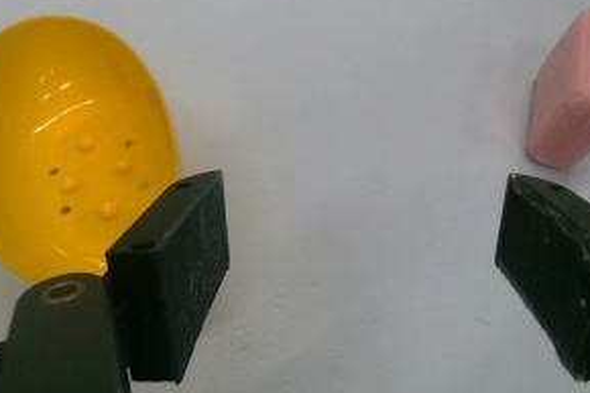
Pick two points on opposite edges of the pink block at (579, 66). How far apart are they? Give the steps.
Physical size ≈ 8.1 cm
Endpoints: (579, 13), (579, 159)
Apparent size = 159 - 13 = 146 px
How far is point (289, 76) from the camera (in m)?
0.254
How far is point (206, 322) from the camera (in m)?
0.184
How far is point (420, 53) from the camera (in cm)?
27.6
